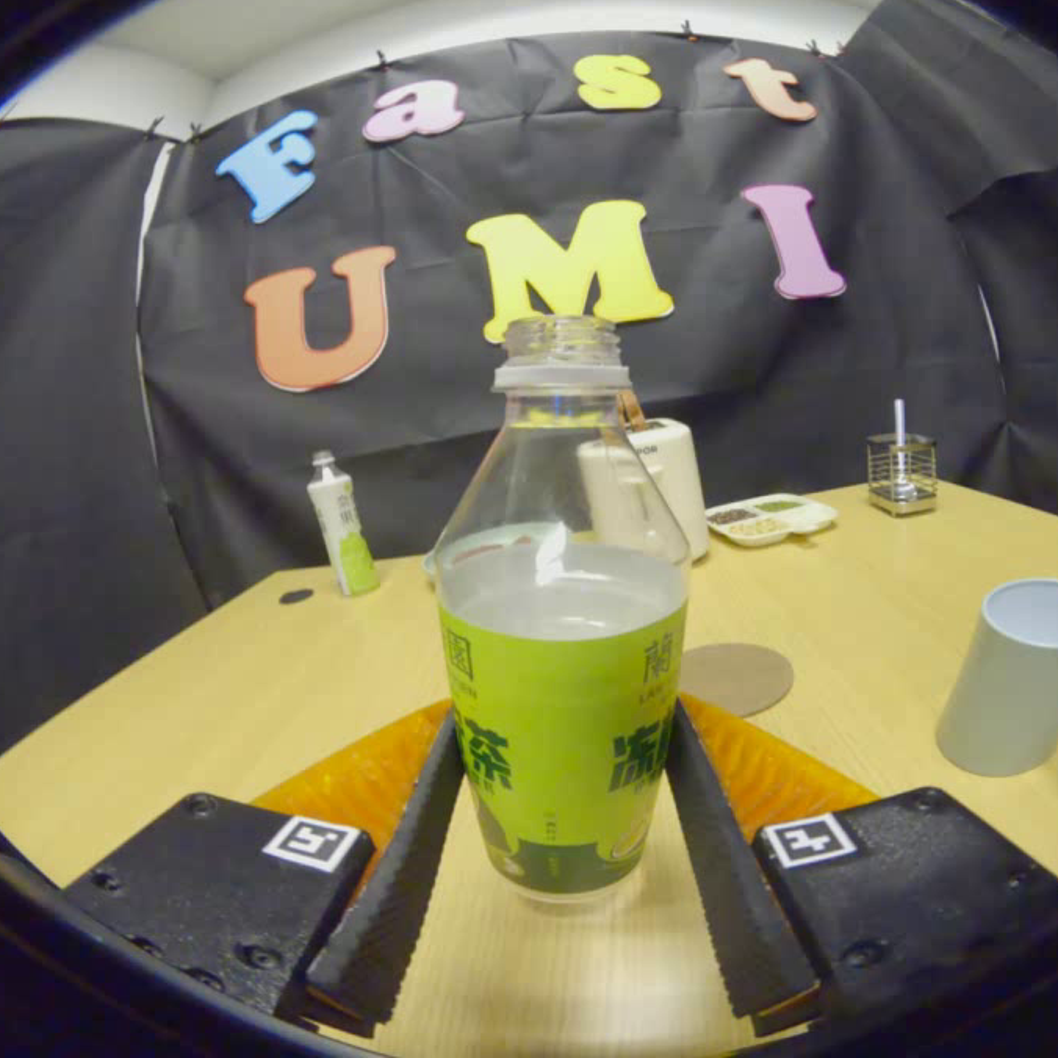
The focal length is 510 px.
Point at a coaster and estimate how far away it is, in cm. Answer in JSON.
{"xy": [733, 676], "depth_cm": 30.4}
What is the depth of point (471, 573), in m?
0.107
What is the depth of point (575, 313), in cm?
79.5
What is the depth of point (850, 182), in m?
0.709
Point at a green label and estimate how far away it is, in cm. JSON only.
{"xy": [559, 700], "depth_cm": 10.1}
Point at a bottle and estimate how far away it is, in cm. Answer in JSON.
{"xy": [559, 554], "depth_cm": 10.4}
